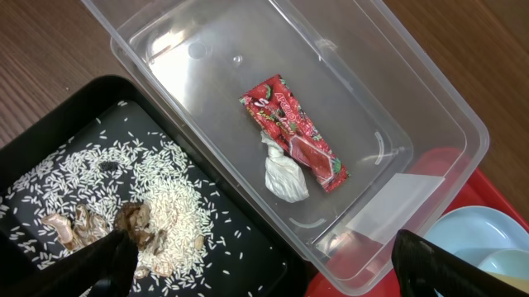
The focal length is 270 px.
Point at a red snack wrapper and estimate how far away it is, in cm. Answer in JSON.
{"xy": [270, 102], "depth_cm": 28.2}
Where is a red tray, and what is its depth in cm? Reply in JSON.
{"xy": [480, 193], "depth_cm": 33.6}
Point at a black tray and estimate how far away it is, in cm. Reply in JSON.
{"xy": [270, 267], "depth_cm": 27.9}
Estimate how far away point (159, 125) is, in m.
0.277
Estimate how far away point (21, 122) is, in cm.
25.5
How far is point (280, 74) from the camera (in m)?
0.307
